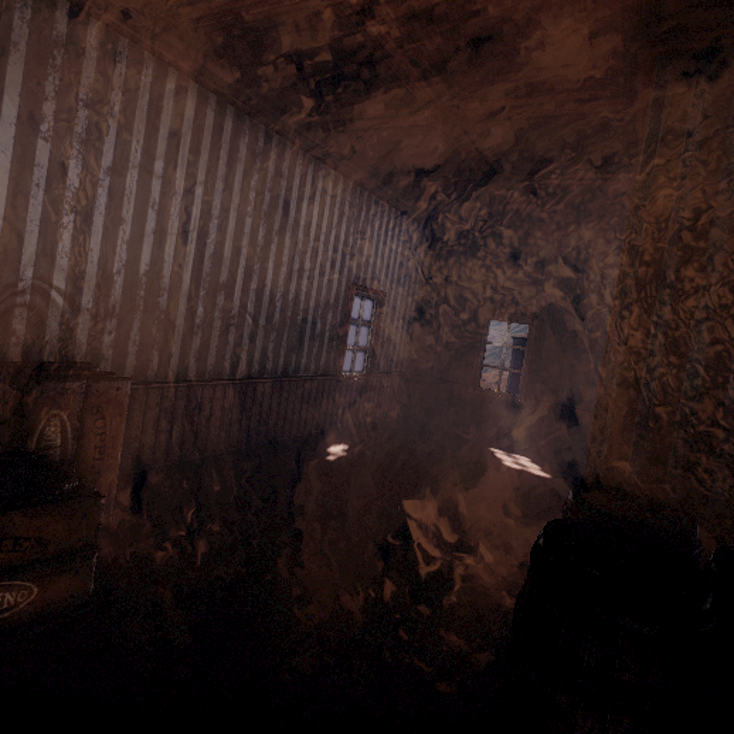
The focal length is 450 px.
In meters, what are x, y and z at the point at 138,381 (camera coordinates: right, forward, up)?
(-2.13, 4.43, -0.12)

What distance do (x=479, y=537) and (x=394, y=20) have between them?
167 inches

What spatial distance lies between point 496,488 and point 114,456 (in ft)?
13.4

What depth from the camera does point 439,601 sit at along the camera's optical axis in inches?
123

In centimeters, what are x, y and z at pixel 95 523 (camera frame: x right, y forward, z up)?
(-144, 260, -83)

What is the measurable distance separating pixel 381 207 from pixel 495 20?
448 cm

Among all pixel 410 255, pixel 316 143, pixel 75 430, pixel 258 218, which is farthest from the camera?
pixel 410 255

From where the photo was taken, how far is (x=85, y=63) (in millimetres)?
3493

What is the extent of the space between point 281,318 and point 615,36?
4.42m

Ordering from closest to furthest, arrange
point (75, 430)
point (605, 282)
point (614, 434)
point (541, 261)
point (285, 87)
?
1. point (614, 434)
2. point (75, 430)
3. point (285, 87)
4. point (605, 282)
5. point (541, 261)

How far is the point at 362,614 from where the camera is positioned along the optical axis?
2897mm

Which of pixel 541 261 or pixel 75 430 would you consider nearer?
pixel 75 430

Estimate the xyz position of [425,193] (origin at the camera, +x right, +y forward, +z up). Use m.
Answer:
(0.96, 7.12, 2.82)

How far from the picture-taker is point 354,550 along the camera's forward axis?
3.64 metres

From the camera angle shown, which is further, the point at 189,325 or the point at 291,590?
the point at 189,325

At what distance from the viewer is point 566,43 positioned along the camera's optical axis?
299 centimetres

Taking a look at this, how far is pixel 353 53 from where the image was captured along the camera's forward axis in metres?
3.61

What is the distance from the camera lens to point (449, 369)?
8.69 meters

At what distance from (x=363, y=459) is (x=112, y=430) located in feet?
10.5

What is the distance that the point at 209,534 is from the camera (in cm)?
355

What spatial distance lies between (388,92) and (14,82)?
9.47ft

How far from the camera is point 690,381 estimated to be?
264 cm
